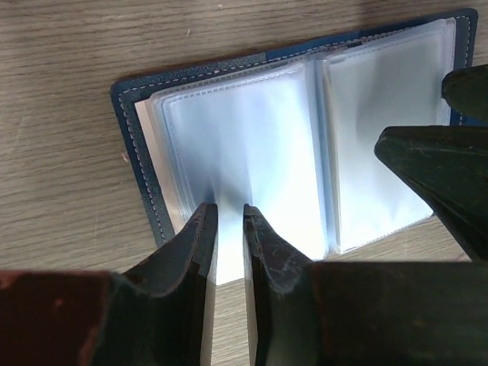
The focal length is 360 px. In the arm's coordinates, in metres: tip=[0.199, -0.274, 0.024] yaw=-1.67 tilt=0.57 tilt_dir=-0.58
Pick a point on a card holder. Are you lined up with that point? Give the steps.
Card holder: pixel (249, 130)
Spot straight below the gripper: (227, 210)
Offset right in the picture ~ 0.009 m
Offset up in the picture ~ 0.034 m
Picture right, in the arm's axes = (cos(yaw), sin(yaw)) = (cos(-1.67), sin(-1.67)) = (-0.099, -0.995)
Picture up, in the arm's axes = (-sin(yaw), cos(yaw)) = (0.995, -0.099)
Move = offset right * picture right + offset up * picture up = 0.009 * (-0.099, -0.995) + 0.034 * (0.995, -0.099) = (0.033, -0.012) m
Target = tip + move = (0.199, -0.274) + (0.033, -0.012) = (0.232, -0.286) m
Length of the move = sqrt(0.033**2 + (-0.012)**2) = 0.035 m
Lined up (within 0.02 m)? 0.035 >= 0.02, so no
